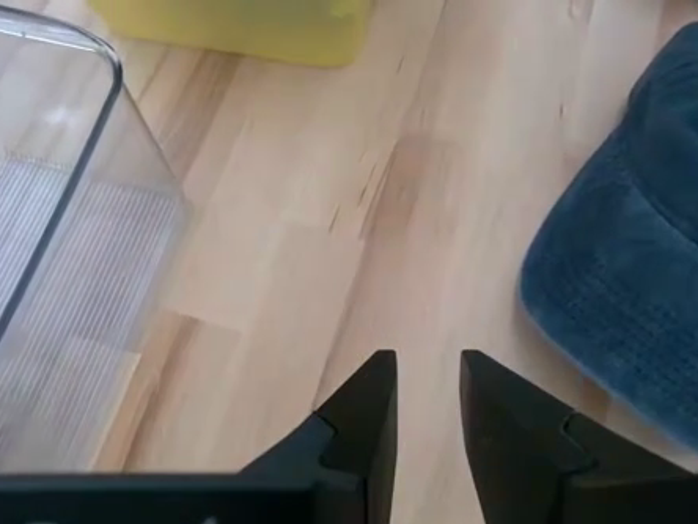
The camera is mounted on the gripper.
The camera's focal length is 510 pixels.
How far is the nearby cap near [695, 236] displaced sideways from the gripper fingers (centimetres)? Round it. right by 13 cm
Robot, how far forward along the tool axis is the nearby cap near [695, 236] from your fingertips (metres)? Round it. 0.13 m
